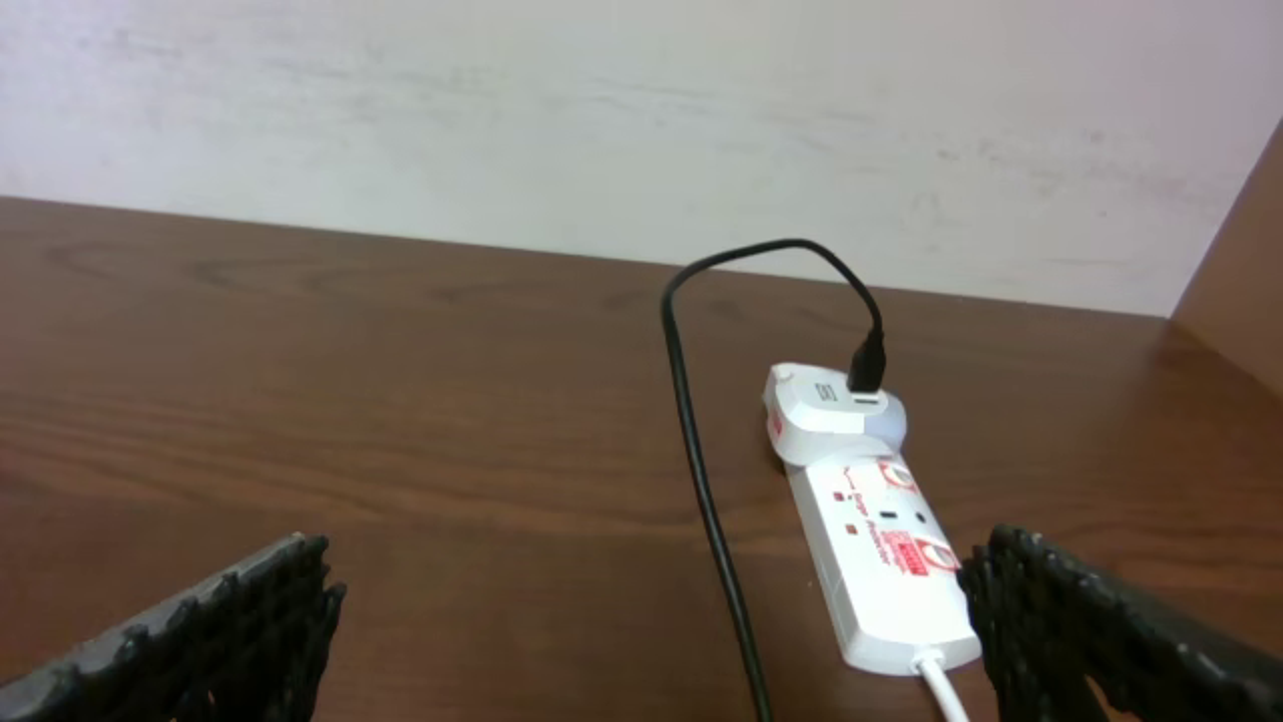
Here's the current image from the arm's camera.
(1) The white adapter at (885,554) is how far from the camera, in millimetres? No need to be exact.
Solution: 302 millimeters
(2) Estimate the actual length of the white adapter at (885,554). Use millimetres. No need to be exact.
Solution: 158 millimeters
